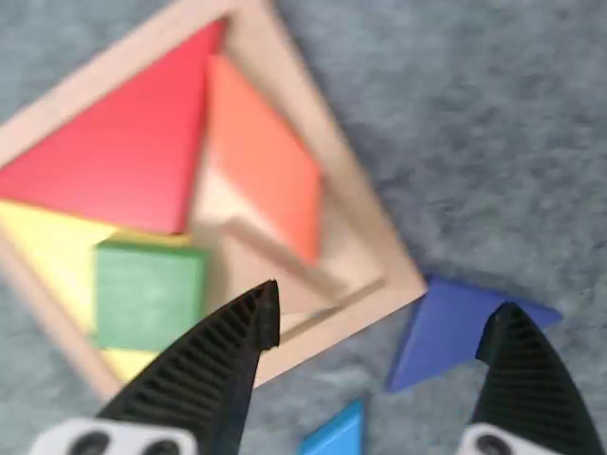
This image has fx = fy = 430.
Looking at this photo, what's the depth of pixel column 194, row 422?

~0.079 m

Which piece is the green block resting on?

The yellow piece.

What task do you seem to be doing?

Putting together a shape puzzle.

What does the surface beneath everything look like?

It is a mottled dark grey surface.

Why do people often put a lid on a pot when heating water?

A lid keeps heat in, so the water boils faster.

